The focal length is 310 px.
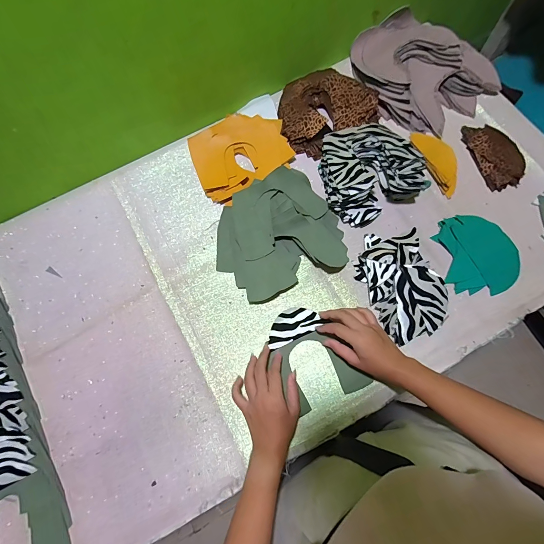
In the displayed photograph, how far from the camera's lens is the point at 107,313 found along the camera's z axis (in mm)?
538

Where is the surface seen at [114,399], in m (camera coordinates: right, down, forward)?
(-0.253, 0.204, 0.495)

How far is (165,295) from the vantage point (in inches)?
21.37

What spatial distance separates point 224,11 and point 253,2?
0.173ft

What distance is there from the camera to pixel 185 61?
51.6 centimetres

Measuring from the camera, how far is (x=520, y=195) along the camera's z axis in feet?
1.829

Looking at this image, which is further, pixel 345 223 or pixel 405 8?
pixel 405 8

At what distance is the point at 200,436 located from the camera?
0.472m

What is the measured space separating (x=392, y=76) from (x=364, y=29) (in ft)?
0.480

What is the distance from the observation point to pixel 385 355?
1.416 ft

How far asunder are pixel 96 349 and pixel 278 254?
1.137ft

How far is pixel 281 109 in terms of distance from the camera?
0.627m

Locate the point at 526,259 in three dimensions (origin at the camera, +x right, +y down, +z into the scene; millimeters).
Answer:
(430, -21, 522)

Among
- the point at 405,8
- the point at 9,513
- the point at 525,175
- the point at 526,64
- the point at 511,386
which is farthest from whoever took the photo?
the point at 511,386

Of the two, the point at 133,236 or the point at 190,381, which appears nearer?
the point at 190,381

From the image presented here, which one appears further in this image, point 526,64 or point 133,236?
point 526,64

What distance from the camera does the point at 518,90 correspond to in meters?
0.779

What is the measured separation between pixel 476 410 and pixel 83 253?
2.166 feet

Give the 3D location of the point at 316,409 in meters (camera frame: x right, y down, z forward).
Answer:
(0.069, 0.214, 0.480)

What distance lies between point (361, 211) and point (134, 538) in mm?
605

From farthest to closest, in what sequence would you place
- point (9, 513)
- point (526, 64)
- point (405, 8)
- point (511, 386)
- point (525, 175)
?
point (511, 386)
point (526, 64)
point (405, 8)
point (525, 175)
point (9, 513)

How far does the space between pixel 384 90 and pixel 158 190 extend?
18.97 inches

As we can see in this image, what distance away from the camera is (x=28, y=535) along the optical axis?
439mm
